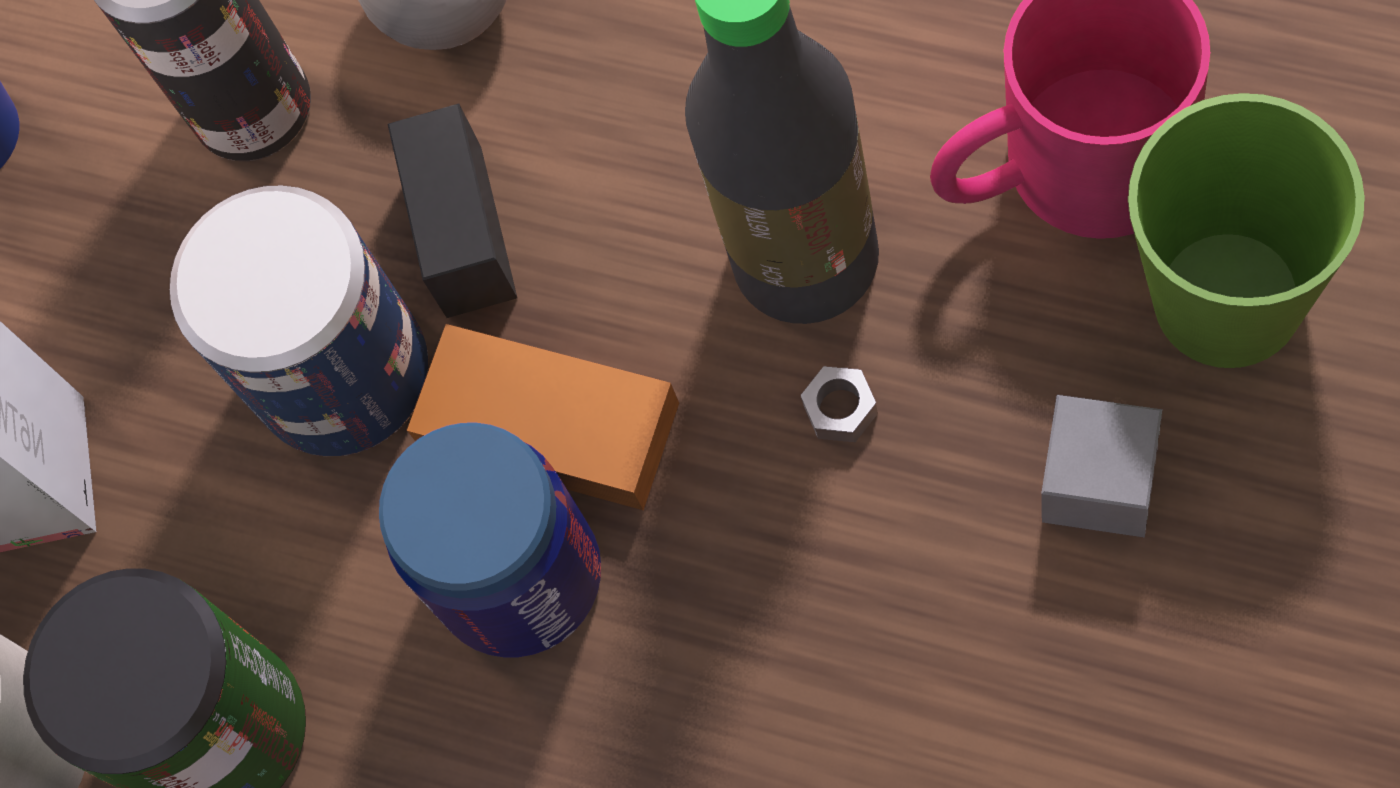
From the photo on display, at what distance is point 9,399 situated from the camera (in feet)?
3.132

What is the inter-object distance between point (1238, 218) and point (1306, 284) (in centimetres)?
10.4

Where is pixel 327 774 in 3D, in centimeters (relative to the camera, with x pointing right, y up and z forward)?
(-14.4, -14.7, 97.9)

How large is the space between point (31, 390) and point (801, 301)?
301 millimetres

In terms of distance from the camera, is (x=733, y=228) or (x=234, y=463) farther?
(x=234, y=463)

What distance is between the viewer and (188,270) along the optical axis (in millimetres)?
936

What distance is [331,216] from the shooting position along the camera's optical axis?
935mm

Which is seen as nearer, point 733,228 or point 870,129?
point 733,228

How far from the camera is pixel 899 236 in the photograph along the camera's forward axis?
3.351 ft

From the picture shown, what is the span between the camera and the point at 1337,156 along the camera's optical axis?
35.72 inches

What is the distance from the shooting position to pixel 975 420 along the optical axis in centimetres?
99.2

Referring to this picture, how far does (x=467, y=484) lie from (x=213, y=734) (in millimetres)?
125

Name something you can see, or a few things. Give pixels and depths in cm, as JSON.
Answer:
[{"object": "jar", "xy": [490, 539], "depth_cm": 89.7}, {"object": "can", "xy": [299, 320], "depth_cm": 92.3}]

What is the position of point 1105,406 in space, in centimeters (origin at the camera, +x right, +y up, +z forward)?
(15.2, -0.5, 94.5)

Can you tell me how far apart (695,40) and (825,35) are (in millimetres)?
55

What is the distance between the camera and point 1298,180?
3.094 feet

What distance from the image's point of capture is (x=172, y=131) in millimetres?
1082

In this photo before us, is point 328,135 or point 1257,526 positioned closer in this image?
point 1257,526
